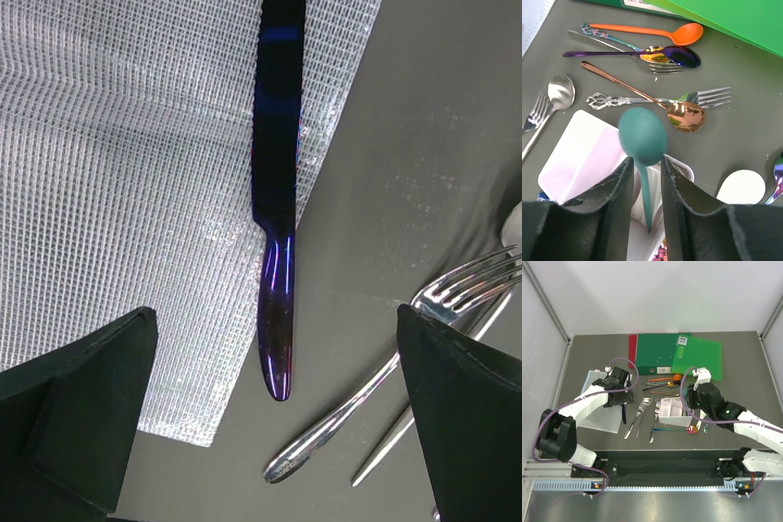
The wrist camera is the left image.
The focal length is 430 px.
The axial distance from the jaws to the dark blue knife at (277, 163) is 6 cm.
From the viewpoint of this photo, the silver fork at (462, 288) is 20 cm away.
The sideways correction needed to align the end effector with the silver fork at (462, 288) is 9 cm to the right.
